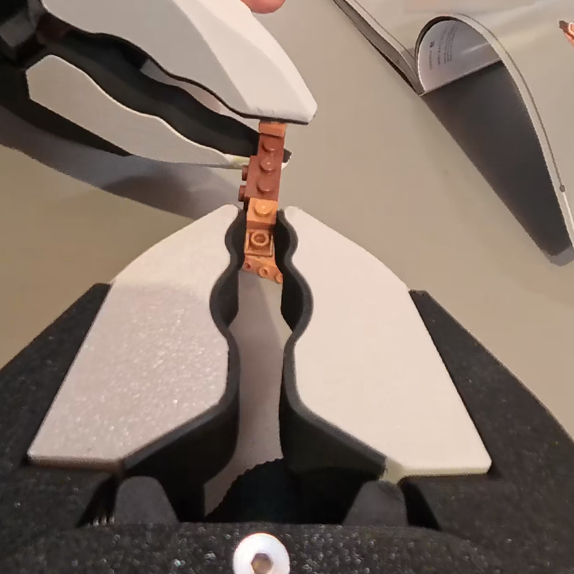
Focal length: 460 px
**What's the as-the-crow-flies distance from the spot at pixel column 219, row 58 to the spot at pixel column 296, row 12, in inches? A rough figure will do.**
8 in.

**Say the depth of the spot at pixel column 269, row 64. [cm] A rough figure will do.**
12 cm.

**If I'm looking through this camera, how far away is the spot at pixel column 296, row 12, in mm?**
272 mm.

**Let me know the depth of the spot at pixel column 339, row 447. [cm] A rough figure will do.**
7 cm.

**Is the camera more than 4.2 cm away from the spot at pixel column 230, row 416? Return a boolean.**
True

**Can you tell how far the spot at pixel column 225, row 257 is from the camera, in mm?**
103 mm.

